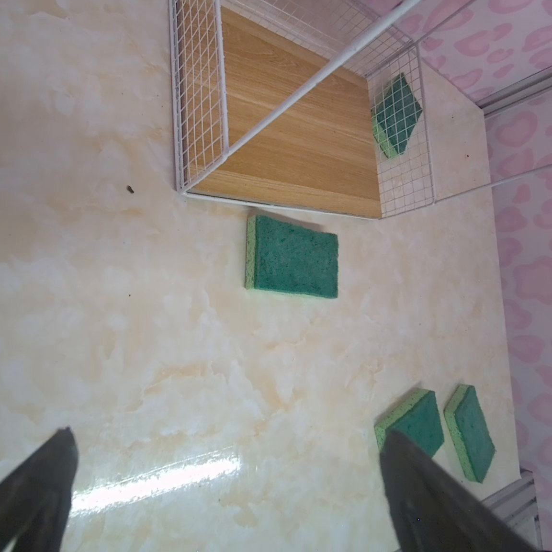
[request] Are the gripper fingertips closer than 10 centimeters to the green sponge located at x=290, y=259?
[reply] No.
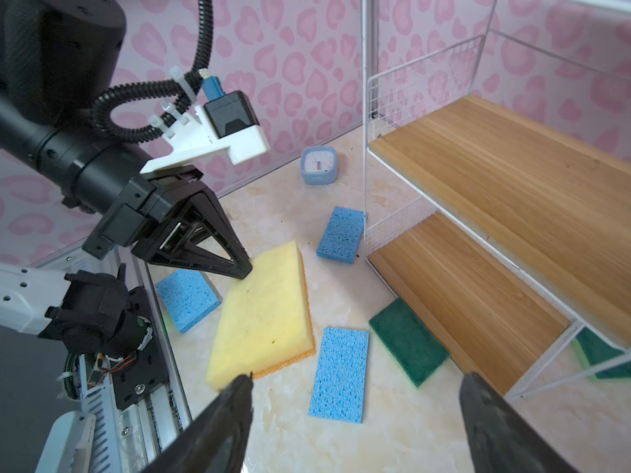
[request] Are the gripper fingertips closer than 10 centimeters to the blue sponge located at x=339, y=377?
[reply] No.
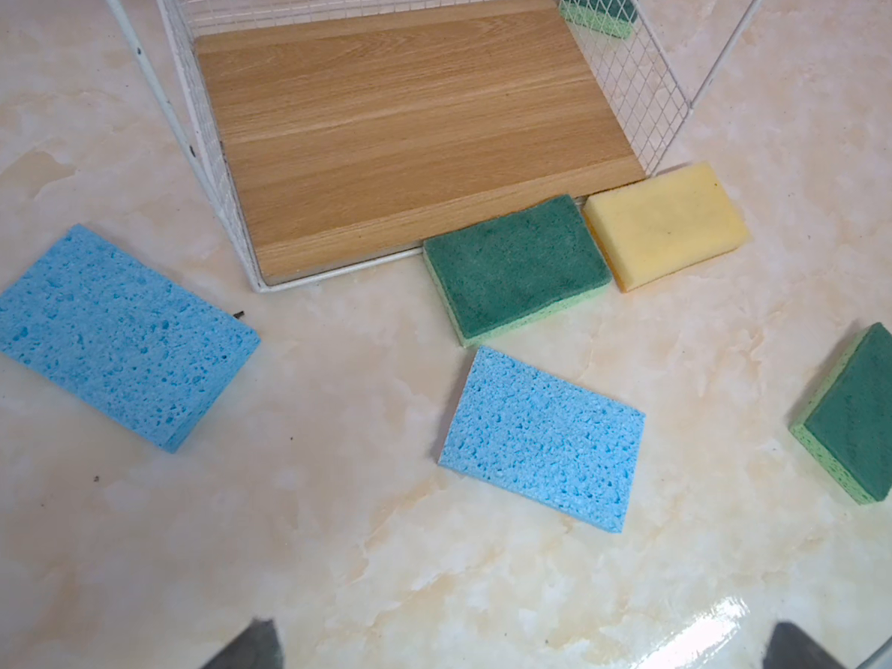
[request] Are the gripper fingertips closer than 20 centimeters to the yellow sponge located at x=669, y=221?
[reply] No.
